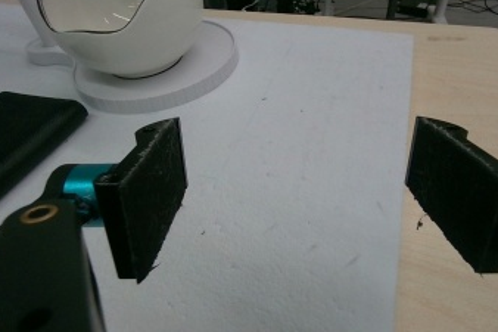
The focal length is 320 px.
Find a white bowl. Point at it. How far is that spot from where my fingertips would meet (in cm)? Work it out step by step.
Where the fingertips would meet: at (296, 173), depth ≈ 11.2 cm
White bowl: at (156, 3), depth ≈ 24.4 cm
Forward = object depth - fingertip depth = 24.4 - 11.2 = 13.2 cm
Right of the fingertips ≈ -9.6 cm
Down from the fingertips ≈ -12.2 cm
Total distance = √(forward² + right² + down²) = √(13.2² + (-9.6)² + (-12.2)²) = 20.4 cm
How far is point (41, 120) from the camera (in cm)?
25.6
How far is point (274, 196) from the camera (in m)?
0.209
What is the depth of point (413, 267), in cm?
17.1
